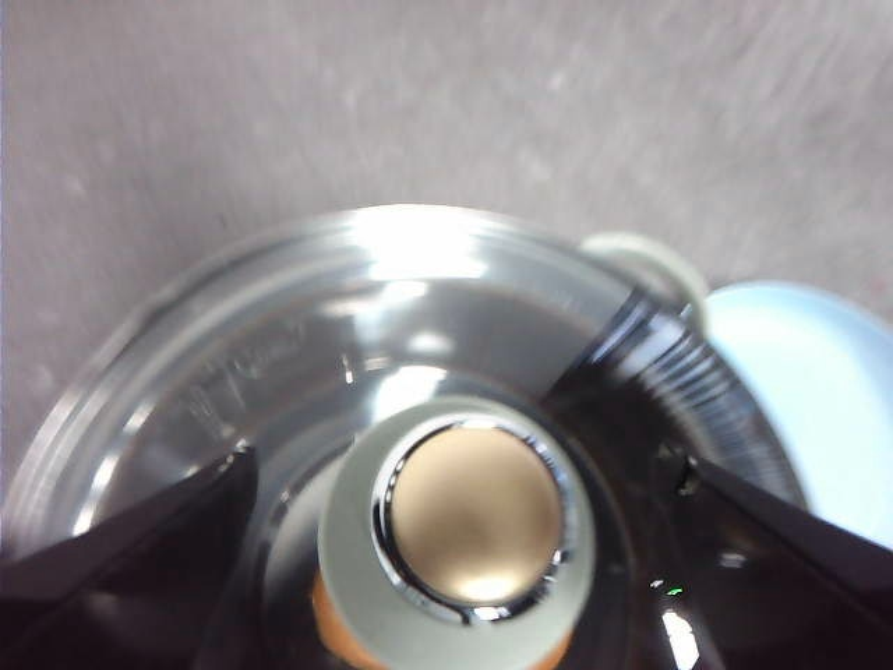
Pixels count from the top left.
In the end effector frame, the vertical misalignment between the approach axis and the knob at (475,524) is 1.9 centimeters down.
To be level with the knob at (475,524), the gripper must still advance 0.6 centimeters.
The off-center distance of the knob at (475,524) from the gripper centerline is 0.4 centimeters right.
